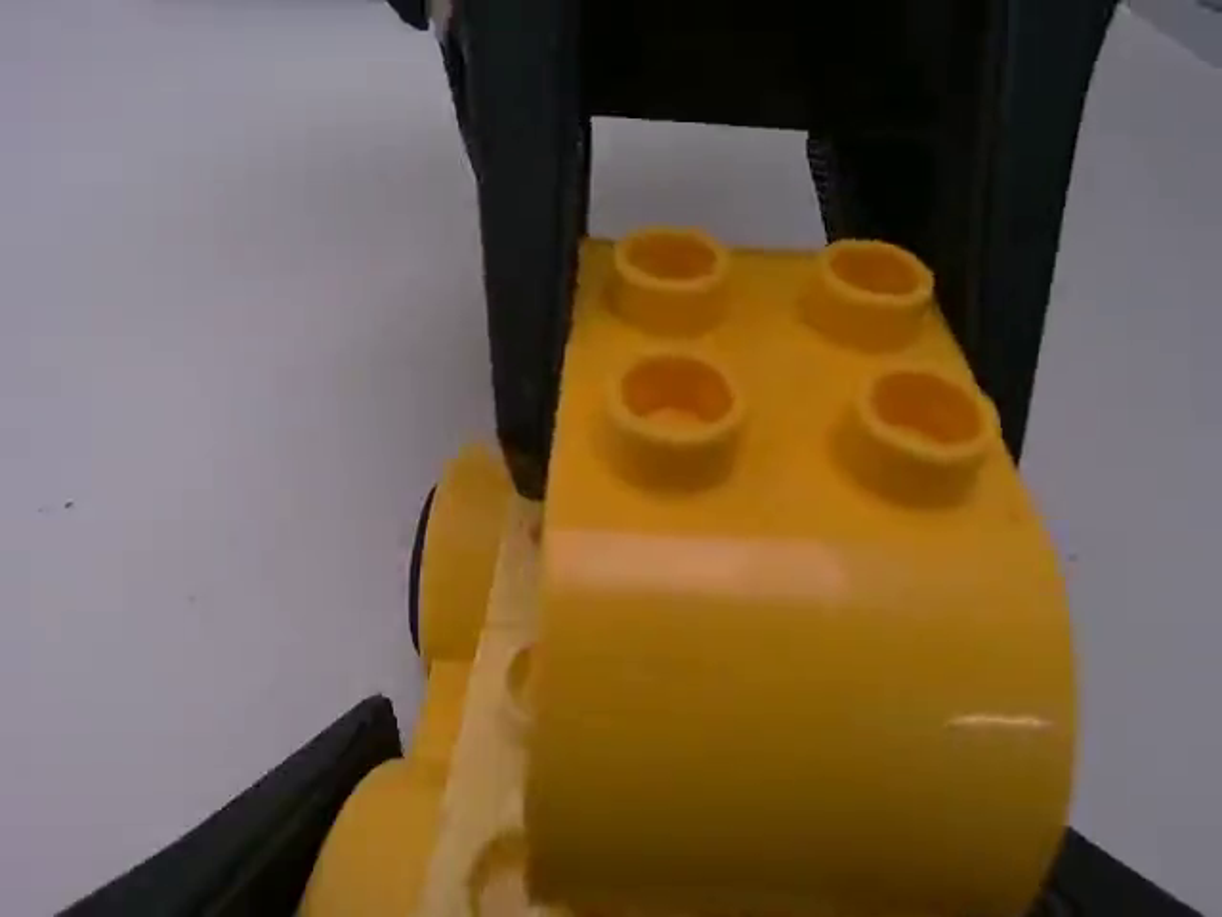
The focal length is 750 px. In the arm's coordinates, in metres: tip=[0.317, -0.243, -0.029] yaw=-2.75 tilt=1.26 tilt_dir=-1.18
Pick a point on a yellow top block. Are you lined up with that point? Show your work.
Yellow top block: pixel (793, 709)
Going straight down, the gripper lands at: (631, 736)
Offset right in the picture ≈ 0.010 m
Offset up in the picture ≈ -0.024 m, after correcting for the viewing angle (in raw pixels, the point is above the landing spot)
Picture right, in the arm's axes = (cos(yaw), sin(yaw)) = (cos(-2.75), sin(-2.75)) = (-0.924, -0.382)
Picture up, in the arm's axes = (-sin(yaw), cos(yaw)) = (0.382, -0.924)
Move = offset right × picture right + offset up × picture up = 0.010 × (-0.924, -0.382) + (-0.024) × (0.382, -0.924) = (-0.018, 0.018) m
New position = tip + move = (0.317, -0.243) + (-0.018, 0.018) = (0.299, -0.225) m
Distance to move = √((-0.018)² + 0.018²) = 0.025 m
Lined up (within 0.02 m)? 0.025 ≥ 0.02, so no
